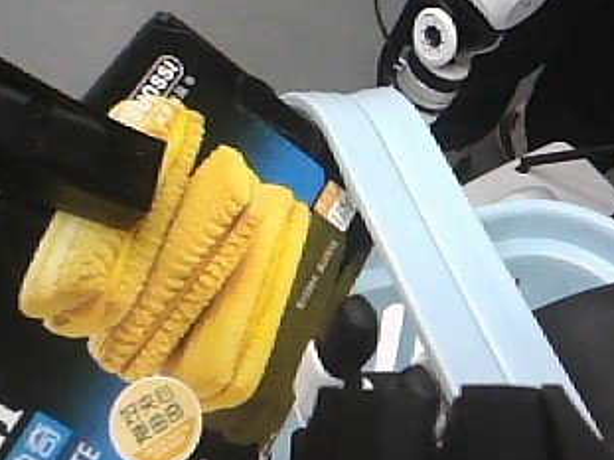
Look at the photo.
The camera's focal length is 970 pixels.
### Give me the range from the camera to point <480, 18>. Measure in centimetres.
83.8 centimetres from the camera.

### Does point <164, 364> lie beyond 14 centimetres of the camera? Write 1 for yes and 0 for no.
1

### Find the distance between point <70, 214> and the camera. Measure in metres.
About 0.248 metres.

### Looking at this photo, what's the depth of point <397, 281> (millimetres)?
Point <397, 281> sits about 231 millimetres away.

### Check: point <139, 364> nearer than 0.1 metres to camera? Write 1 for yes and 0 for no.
0

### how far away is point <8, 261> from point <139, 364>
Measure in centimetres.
Close to 4.1 centimetres.

